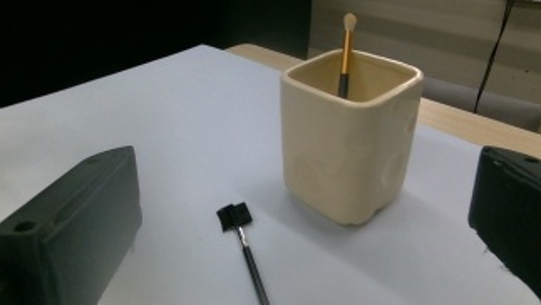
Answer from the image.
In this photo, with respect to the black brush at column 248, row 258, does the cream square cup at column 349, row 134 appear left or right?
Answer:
Right
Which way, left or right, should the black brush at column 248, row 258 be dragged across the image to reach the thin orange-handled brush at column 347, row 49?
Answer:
Right
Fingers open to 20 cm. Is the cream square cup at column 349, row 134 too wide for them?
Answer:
No
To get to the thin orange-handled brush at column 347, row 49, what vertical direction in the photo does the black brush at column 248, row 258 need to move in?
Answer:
Up
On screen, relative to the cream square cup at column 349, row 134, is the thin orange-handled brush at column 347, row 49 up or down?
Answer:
Up
